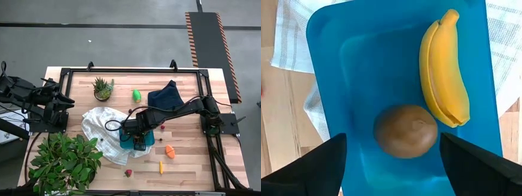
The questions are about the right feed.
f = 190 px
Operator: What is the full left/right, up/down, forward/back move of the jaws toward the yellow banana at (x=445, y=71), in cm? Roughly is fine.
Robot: right: 5 centimetres, up: 3 centimetres, forward: 7 centimetres
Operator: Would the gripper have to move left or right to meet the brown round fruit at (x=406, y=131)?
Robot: right
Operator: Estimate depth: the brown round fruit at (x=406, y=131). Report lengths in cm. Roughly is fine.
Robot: approx. 15 centimetres
